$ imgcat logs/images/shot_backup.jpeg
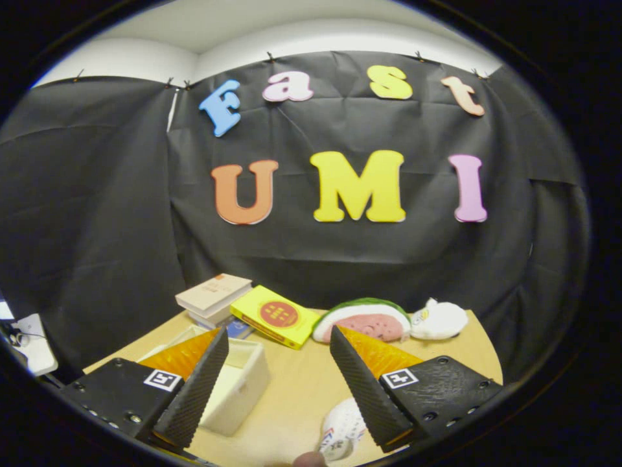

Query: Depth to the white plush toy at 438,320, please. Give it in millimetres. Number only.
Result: 475
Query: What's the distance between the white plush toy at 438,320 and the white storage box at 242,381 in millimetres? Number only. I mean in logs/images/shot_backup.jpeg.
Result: 542
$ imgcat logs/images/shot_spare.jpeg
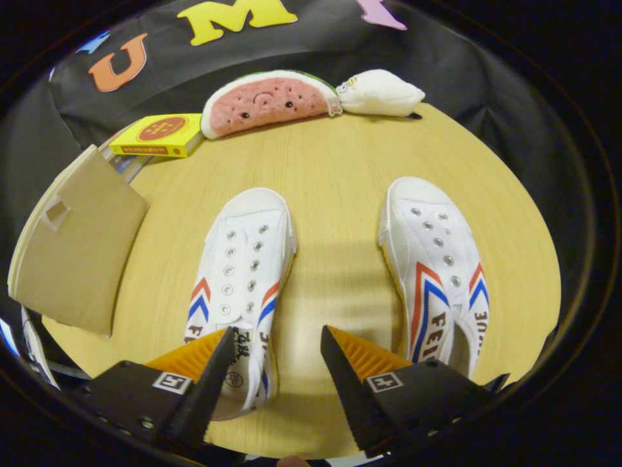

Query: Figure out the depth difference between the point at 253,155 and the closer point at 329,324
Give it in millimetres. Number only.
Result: 173
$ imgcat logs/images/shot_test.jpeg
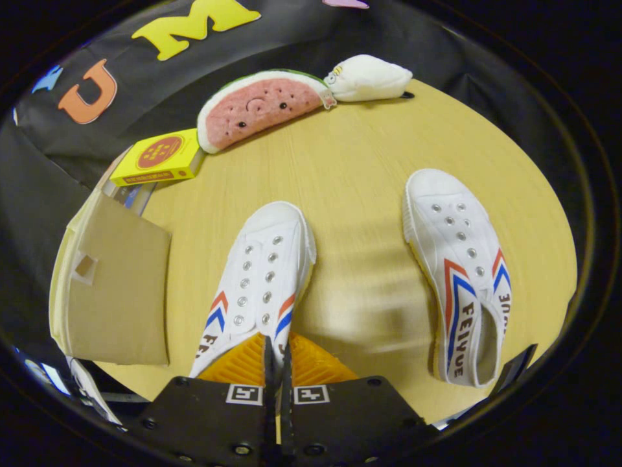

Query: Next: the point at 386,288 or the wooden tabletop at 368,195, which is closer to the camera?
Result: point at 386,288
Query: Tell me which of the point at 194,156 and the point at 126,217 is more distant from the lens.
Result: point at 194,156
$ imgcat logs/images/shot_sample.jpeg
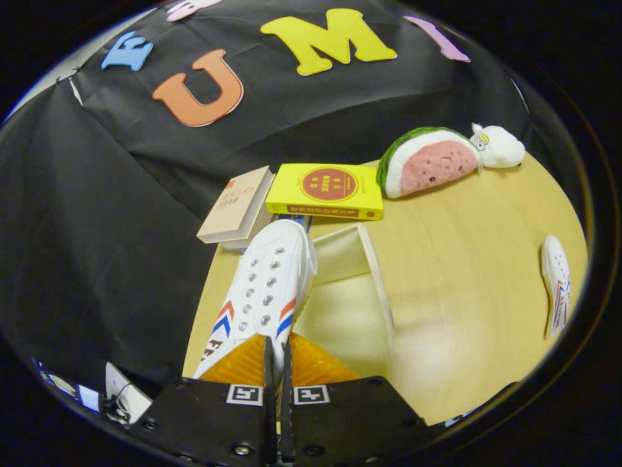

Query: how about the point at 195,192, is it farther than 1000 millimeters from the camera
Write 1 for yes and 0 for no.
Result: 0
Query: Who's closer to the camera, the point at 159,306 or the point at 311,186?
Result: point at 311,186
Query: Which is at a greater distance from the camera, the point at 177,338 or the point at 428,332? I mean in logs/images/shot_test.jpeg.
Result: point at 177,338
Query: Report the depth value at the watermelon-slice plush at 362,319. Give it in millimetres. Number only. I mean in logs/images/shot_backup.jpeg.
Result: 526
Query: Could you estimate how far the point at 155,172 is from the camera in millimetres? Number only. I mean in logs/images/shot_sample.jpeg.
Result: 682
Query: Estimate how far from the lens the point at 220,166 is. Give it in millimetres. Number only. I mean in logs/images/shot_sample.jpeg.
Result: 722
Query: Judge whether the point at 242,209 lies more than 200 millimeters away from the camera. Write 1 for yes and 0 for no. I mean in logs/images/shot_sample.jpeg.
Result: 1
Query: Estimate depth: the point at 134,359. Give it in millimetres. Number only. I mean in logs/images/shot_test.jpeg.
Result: 139
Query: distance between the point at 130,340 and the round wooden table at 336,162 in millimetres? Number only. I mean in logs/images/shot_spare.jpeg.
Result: 398
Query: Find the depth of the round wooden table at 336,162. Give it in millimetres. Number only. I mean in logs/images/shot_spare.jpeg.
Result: 287
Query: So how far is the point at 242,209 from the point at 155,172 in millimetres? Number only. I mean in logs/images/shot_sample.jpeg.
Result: 580
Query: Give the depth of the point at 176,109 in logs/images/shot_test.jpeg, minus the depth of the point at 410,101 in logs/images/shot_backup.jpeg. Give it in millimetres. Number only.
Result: -192
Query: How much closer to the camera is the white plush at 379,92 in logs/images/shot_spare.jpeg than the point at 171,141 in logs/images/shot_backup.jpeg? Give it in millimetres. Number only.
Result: 560
